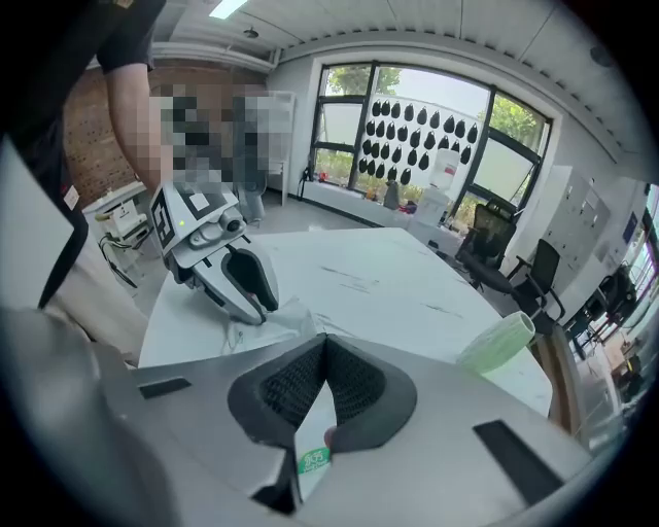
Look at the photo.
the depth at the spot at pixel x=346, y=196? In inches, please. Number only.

94.6

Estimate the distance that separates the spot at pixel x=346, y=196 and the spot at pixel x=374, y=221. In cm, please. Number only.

61.7

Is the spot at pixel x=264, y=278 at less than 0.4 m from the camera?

yes

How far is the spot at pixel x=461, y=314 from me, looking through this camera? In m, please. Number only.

0.278

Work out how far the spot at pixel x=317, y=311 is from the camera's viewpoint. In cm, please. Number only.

24.6

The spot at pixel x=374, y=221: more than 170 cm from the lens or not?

yes

